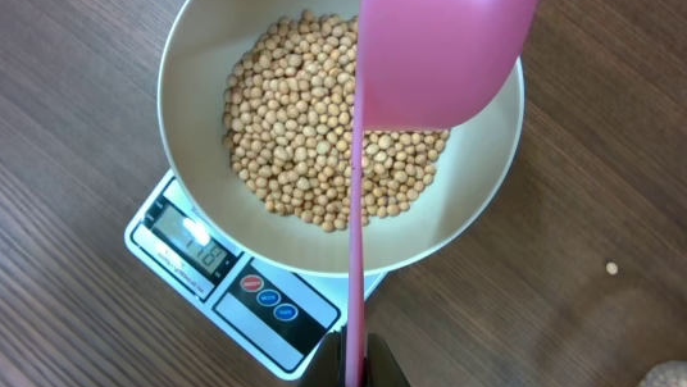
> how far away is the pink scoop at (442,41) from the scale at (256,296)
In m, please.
0.206
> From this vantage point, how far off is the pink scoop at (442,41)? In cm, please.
11.3
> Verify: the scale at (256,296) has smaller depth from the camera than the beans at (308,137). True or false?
False
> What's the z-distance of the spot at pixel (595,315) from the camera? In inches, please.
10.9
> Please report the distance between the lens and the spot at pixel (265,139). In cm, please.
23.2
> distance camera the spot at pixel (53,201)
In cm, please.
29.6
